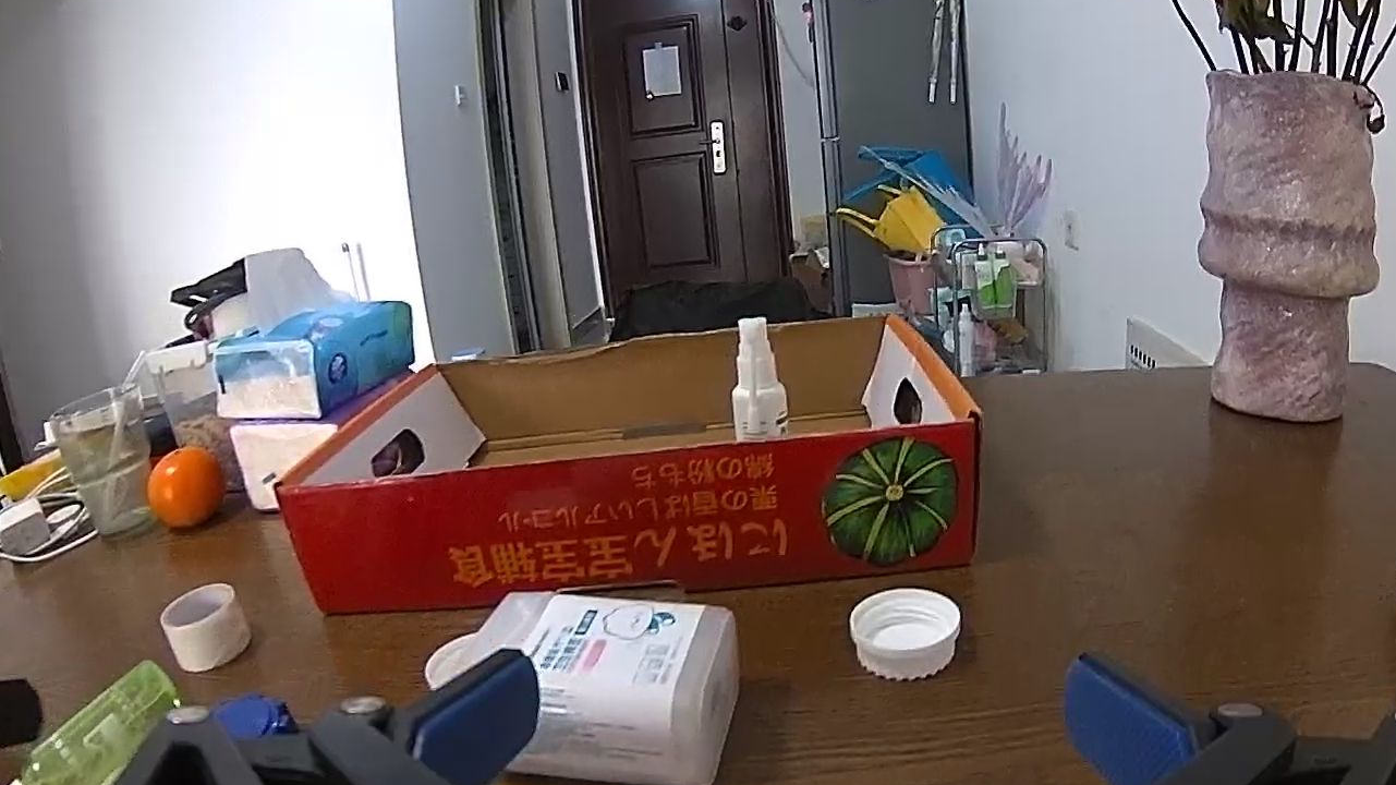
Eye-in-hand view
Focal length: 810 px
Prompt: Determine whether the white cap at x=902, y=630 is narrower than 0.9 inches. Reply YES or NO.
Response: NO

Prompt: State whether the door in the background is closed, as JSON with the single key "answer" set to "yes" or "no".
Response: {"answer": "yes"}

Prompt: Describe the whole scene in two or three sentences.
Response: A brown table holds a red cardboard box with a white spray bottle in it, along with a clear plastic container, a roll of tape, a white cap and an orange fruit. A textured pink vase with dark stems stands on the right, and tissue packs and a glass sit on the left. Behind the table are a dark door, a grey fridge and a small cart of household items.

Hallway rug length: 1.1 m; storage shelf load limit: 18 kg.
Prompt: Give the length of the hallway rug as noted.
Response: 1.1 m

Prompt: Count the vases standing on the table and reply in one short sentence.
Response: There is one vase on the table.

